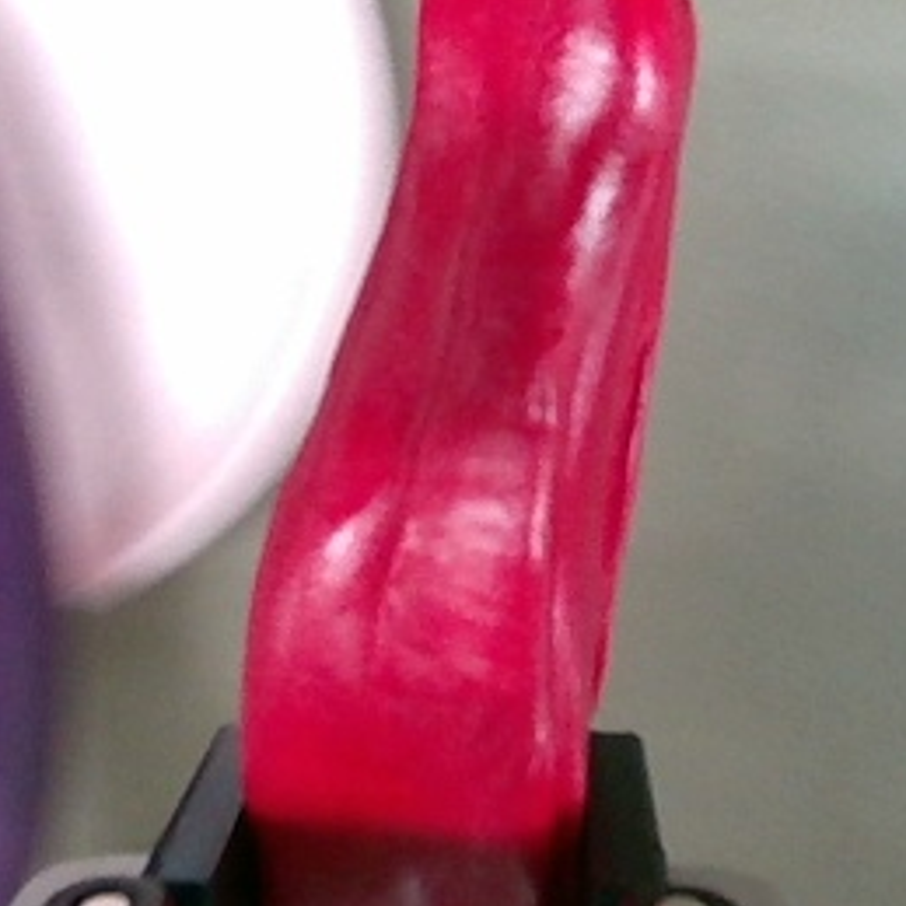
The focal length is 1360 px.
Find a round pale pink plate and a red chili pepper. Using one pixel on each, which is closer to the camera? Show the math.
Round pale pink plate: pixel (145, 8), depth ≈ 26.3 cm
Red chili pepper: pixel (435, 596), depth ≈ 12.3 cm
Depths: 12.3 < 26.3
Answer: red chili pepper
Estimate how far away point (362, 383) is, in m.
0.127
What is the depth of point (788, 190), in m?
0.287
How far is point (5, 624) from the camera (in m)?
0.229
